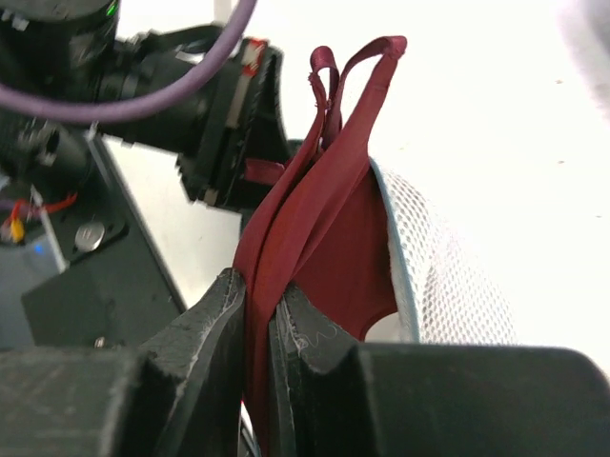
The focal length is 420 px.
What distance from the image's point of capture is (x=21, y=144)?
0.306m

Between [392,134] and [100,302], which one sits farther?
[392,134]

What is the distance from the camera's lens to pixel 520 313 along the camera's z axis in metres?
0.343

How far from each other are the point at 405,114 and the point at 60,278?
0.379 m

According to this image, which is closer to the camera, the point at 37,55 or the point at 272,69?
the point at 37,55

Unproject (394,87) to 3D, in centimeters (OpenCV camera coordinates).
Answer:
(9.2, -14.8, 44.3)

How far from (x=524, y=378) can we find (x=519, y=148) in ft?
1.374

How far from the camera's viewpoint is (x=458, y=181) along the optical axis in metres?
0.393

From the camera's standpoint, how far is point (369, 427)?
0.101 ft

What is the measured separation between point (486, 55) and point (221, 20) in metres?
0.310

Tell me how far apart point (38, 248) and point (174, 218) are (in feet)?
0.479

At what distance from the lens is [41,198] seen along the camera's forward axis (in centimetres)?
40.3

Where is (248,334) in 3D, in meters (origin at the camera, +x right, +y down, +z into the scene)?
(-0.015, 0.028, 0.106)

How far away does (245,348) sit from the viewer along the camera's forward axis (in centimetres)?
10.5

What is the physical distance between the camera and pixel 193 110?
21.8cm

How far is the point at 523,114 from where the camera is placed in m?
0.416

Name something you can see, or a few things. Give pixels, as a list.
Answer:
- dark red bra (330, 225)

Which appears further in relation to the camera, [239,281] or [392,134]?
[392,134]
